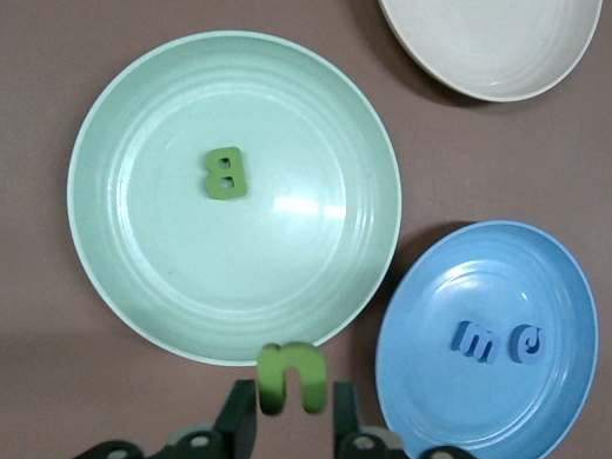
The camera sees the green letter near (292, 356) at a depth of 13.8 centimetres.
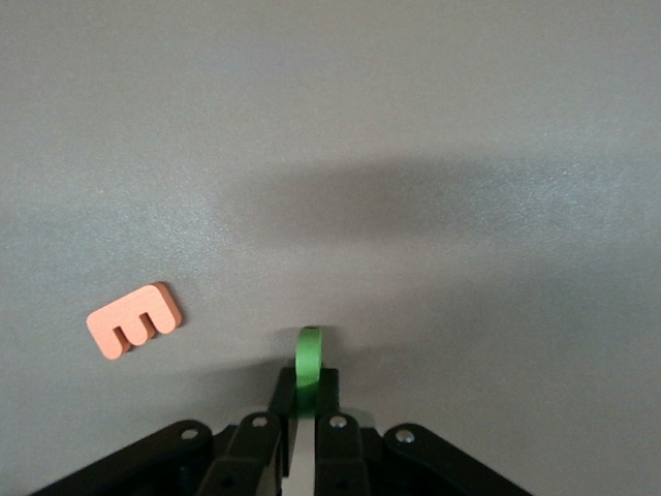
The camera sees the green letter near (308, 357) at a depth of 14.7 centimetres.
